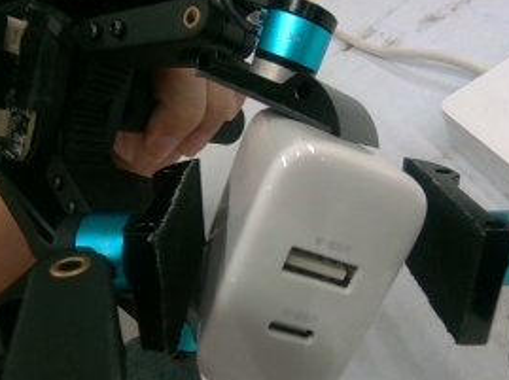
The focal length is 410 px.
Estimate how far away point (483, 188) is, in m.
0.221
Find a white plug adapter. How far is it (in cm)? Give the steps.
Pixel: (320, 218)
Edges: (210, 234), (381, 300)
Size in the image = √((381 - 210)² + (300 - 234)²) = 183 px
Real size ≈ 4.4 cm
Distance = focal length × real size / size in the image = 410 × 4.4 / 183 = 9.9 cm
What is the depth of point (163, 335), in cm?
8.2
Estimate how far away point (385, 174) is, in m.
0.091
